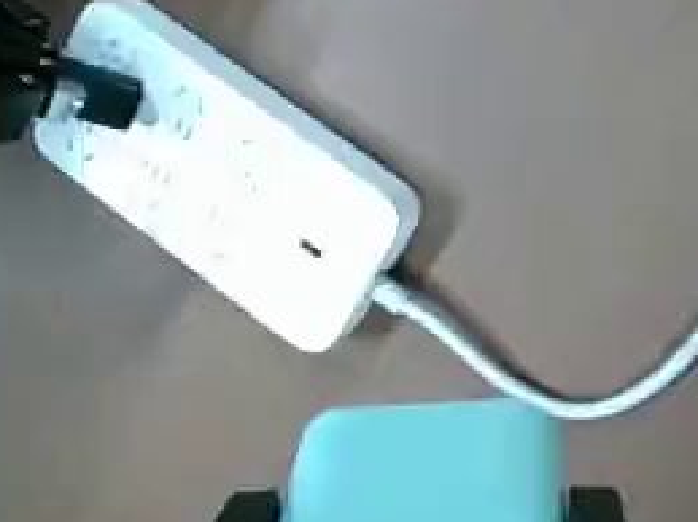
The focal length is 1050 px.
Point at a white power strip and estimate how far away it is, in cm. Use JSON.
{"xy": [270, 203], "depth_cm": 46.7}
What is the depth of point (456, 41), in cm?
45.6
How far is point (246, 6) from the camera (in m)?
0.484
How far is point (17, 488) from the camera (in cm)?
58.4
